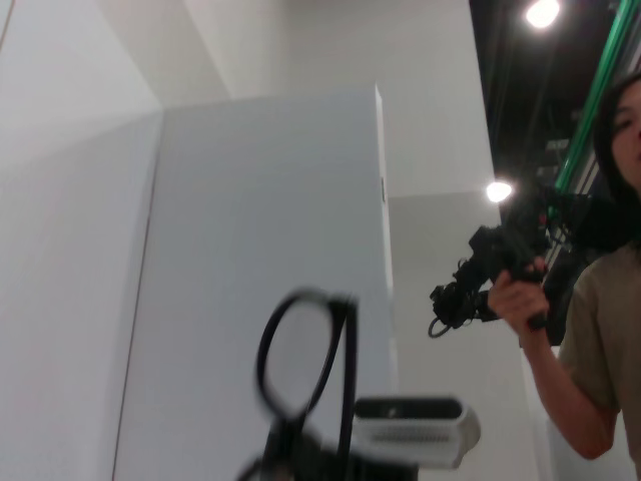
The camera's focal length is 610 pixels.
Relative to the spot at <159, 448>, how far back does the spot at <274, 85> sit?
=> 1.34 m
Relative to the spot at <576, 322>, how far back does the spot at <527, 93> sit?
=> 3.06 m
Relative to the spot at <198, 253>, how far back does the spot at <463, 89> sit?
=> 1.38 m
Tell me how far into the scene the spot at <566, 37> sits, measured from the camera.
=> 3.60 m
